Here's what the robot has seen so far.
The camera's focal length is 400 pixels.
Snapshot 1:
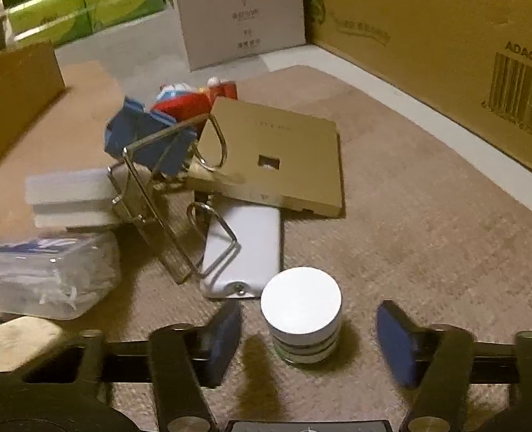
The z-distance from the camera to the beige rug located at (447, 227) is 21 centimetres.
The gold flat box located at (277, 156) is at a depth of 25 centimetres.
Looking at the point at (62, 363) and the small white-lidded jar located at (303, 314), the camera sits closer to the point at (62, 363).
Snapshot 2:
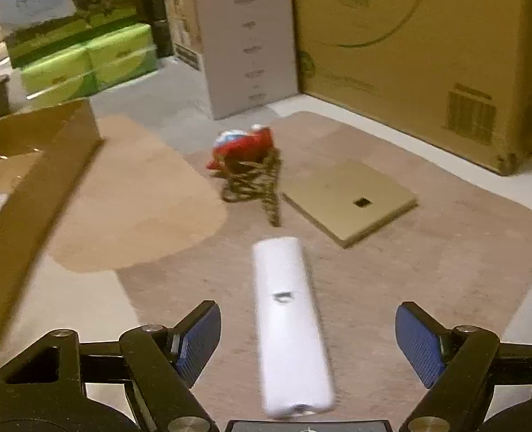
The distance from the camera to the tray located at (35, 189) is 36 centimetres.
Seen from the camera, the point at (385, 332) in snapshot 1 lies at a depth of 11 centimetres.
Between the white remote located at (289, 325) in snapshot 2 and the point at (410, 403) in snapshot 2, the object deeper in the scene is the white remote located at (289, 325) in snapshot 2.
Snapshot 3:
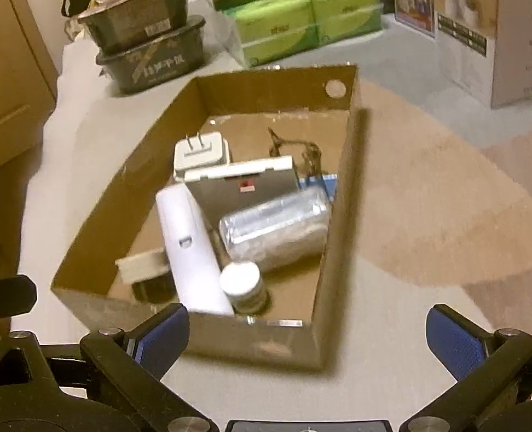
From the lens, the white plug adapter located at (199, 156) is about 43 centimetres away.
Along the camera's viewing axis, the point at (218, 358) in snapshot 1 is 10 centimetres out.
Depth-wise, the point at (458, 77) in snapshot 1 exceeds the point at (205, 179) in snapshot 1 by 4 centimetres.
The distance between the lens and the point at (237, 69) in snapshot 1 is 39 centimetres.
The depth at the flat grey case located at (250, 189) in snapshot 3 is 32 centimetres.
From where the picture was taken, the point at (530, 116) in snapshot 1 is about 22 centimetres away.
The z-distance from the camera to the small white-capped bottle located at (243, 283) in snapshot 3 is 30 centimetres.
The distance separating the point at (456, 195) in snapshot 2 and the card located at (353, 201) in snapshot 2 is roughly 10 centimetres.
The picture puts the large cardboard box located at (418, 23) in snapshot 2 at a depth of 36 centimetres.
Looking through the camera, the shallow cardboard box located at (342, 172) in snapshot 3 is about 33 centimetres away.
